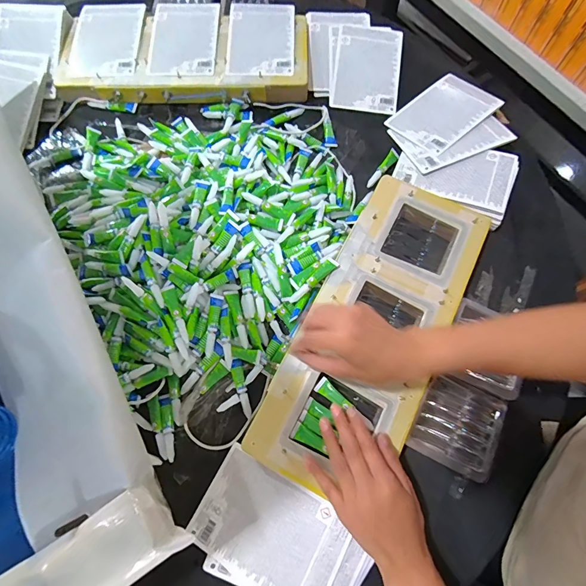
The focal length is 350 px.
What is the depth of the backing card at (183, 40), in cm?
62.3
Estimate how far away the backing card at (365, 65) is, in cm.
62.7
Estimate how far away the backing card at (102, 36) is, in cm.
61.7
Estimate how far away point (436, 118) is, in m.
0.591
